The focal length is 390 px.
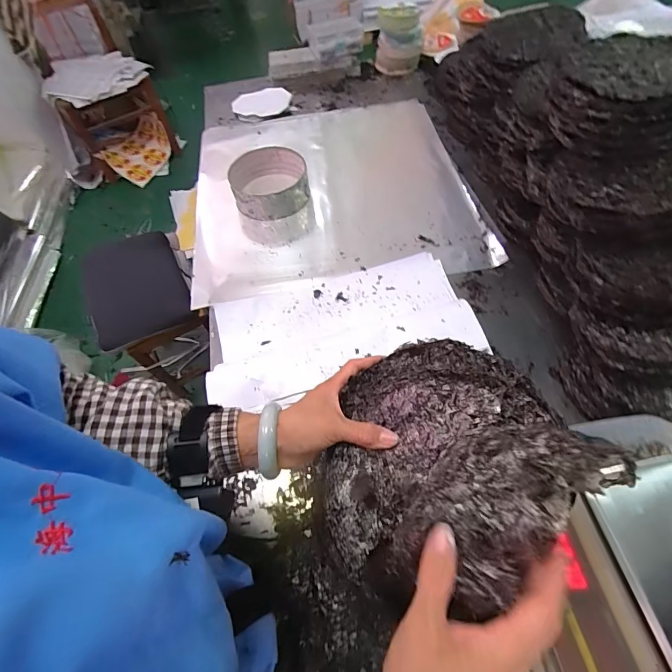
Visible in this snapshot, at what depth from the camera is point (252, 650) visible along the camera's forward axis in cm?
36.7

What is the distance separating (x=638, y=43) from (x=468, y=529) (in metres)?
0.771

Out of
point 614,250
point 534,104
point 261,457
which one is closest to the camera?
point 261,457

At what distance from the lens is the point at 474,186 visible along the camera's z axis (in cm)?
106.3

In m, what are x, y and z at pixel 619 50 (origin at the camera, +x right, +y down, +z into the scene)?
(0.436, -0.440, 0.581)

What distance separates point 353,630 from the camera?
49.5cm

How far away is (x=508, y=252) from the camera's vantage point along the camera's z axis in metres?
0.907

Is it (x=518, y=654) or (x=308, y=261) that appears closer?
(x=518, y=654)

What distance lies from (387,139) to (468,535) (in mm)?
1157

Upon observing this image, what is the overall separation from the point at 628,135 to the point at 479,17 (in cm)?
106.9

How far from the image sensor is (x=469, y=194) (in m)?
1.011

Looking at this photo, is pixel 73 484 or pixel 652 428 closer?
pixel 73 484

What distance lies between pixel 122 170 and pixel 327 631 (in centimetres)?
229.0

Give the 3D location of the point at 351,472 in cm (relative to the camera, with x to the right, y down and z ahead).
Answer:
(1.4, 12.4, 35.7)

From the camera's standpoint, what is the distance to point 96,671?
0.162 metres

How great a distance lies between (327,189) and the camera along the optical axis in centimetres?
105.2

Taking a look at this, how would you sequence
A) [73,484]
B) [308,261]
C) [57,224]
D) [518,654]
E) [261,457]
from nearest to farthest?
[73,484] < [518,654] < [261,457] < [308,261] < [57,224]

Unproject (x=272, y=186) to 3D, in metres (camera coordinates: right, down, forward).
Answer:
(-0.179, -0.421, 1.064)

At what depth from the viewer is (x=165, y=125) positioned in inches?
81.58

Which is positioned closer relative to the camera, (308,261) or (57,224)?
(308,261)

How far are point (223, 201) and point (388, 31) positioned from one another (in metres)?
0.803

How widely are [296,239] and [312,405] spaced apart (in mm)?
665

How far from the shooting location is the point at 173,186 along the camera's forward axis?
203.3 cm
